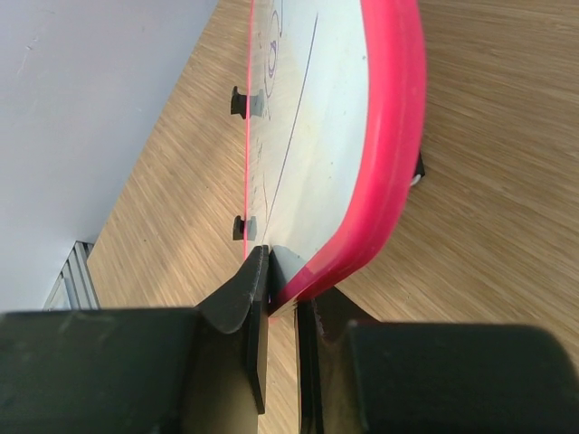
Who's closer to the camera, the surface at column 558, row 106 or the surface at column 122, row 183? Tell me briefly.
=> The surface at column 558, row 106 is nearer.
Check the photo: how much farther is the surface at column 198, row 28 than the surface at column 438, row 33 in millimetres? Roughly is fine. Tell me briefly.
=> Around 296 millimeters deeper.
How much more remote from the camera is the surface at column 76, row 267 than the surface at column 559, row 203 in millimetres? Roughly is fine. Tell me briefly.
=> About 438 millimeters further away.
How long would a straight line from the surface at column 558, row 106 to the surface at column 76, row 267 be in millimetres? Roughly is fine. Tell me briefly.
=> That's roughly 712 millimeters.
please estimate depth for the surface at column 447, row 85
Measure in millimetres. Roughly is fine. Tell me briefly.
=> About 257 millimeters from the camera.
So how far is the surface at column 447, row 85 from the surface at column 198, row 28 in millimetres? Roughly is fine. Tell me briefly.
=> Best guess: 456 millimeters.
